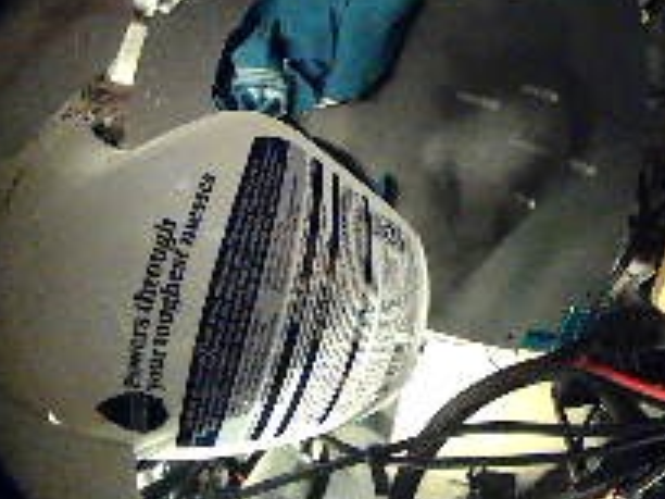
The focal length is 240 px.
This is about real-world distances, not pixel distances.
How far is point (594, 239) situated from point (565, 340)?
6.46 inches

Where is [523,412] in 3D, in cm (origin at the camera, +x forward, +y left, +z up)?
(104.0, -109.3, -104.9)

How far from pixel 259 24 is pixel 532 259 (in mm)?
527

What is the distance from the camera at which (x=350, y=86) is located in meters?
0.270

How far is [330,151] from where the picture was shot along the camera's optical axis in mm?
325

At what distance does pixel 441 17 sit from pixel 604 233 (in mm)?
362

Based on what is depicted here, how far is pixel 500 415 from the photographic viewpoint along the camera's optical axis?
43.73 inches

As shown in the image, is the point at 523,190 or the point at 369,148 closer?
the point at 523,190

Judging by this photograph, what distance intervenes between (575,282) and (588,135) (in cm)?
19.7

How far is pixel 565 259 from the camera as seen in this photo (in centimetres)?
22.4

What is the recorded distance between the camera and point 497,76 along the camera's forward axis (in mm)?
208

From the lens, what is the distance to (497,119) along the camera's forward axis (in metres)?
0.223

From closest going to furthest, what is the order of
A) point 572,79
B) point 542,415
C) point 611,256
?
point 572,79
point 611,256
point 542,415

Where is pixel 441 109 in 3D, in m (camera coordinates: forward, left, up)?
(0.250, -0.127, 0.172)

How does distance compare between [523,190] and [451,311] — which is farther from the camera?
[451,311]

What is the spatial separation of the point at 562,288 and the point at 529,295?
0.160ft

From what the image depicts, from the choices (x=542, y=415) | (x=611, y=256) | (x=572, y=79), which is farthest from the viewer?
(x=542, y=415)

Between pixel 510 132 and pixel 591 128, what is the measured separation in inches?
4.58

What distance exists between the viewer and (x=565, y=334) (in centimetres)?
24.8

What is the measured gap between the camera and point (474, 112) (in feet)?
0.767

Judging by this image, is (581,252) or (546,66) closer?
(546,66)

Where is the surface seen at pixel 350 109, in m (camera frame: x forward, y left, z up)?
(0.298, -0.018, 0.186)

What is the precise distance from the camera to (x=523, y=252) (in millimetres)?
249
